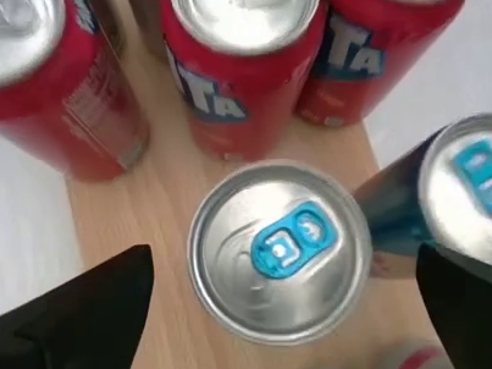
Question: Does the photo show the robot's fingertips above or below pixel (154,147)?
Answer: below

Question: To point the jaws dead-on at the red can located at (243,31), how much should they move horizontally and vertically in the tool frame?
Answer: 1.2 cm left, 6.4 cm up

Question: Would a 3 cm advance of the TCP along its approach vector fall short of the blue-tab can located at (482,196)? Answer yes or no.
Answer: no

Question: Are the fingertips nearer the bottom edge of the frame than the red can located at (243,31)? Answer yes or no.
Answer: yes

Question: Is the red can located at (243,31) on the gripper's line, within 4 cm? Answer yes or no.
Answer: no

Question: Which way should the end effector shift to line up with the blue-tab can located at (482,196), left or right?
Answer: right

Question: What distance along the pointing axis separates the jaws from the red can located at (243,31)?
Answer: 5.0 cm

